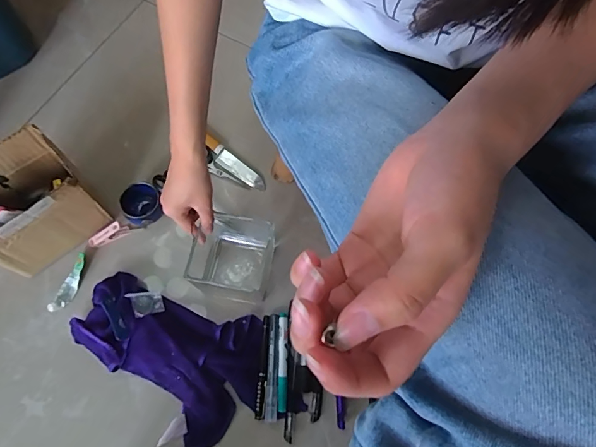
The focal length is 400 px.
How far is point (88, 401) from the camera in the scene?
53.7cm

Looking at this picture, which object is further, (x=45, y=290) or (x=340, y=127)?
(x=45, y=290)

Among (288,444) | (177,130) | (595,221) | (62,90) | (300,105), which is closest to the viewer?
(595,221)

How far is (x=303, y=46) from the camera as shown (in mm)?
326

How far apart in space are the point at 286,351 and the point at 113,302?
248 mm

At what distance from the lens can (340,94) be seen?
28.9 centimetres

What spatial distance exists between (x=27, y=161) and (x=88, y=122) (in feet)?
0.58

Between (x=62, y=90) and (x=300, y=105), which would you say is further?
(x=62, y=90)

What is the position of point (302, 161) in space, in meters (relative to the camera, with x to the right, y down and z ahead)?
(0.004, -0.046, 0.303)

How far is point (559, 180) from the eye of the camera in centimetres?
24.6

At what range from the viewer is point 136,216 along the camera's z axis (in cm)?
60.0

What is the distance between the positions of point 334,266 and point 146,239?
0.49 metres

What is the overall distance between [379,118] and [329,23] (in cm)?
11.9

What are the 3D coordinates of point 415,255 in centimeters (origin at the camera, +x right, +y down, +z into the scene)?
(4.1, 1.1, 14.2)

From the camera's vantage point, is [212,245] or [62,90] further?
[62,90]

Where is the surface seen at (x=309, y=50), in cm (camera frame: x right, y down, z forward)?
(0.9, -14.0, 32.5)

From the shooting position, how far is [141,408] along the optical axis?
53.2cm

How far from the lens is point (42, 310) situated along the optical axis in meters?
0.59

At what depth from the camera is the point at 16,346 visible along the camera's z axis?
0.56 metres

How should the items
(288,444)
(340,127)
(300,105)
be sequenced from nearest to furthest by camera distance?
(340,127) < (300,105) < (288,444)

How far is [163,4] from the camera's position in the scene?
0.39 m

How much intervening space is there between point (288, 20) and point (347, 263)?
260 millimetres

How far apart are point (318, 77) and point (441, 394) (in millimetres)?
236
